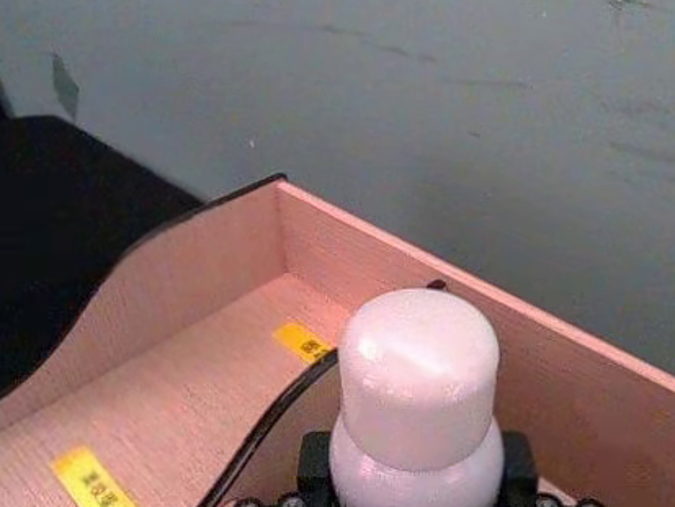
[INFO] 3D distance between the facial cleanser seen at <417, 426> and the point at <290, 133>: 35.3 cm
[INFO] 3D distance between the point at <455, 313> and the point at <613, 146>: 18.4 cm
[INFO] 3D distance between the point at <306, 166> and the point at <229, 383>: 21.3 cm
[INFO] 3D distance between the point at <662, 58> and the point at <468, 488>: 19.6 cm
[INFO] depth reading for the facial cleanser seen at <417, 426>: 12.4 cm
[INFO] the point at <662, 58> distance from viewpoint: 24.5 cm
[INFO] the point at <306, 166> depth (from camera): 45.8 cm
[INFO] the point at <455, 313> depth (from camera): 13.4 cm
